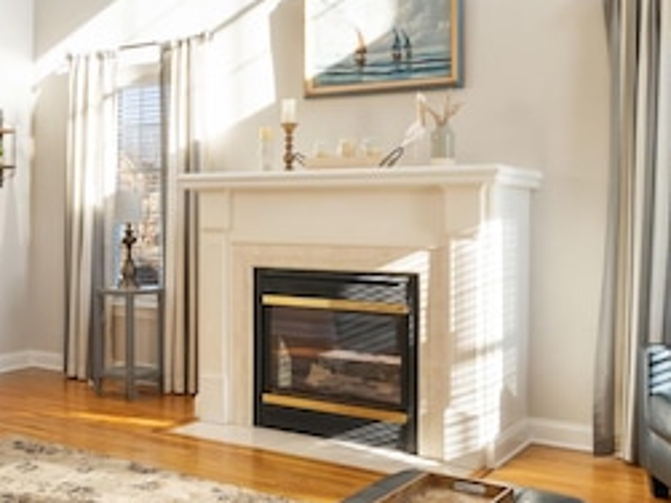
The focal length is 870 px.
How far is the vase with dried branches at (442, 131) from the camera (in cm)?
458.2
